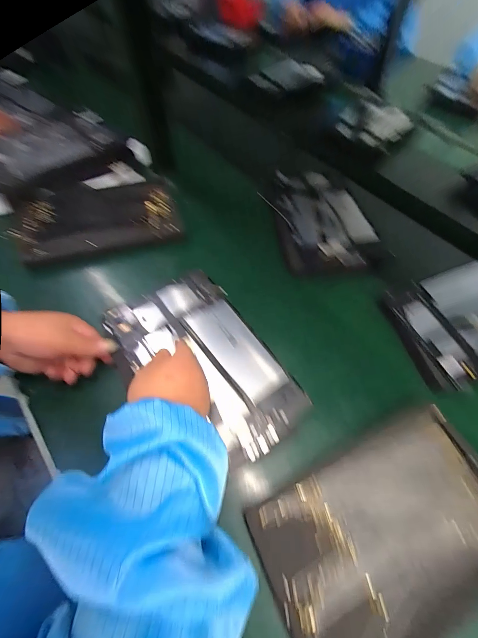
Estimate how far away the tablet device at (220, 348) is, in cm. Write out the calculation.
Edges: (143, 297), (268, 453)
Real size ~ 24.1 cm
Size in pixels = sqrt((268 - 143)**2 + (453 - 297)**2) = 200 px
Focal length ~ 280 px
Depth = focal length * real size / size in pixels = 280 * 24.1 / 200 = 33.7 cm
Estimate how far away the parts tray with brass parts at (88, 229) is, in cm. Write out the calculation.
Edges: (15, 236), (175, 204)
Real size ~ 27.8 cm
Size in pixels = sqrt((175 - 15)**2 + (236 - 204)**2) = 163 px
Depth = focal length * real size / size in pixels = 280 * 27.8 / 163 = 47.8 cm
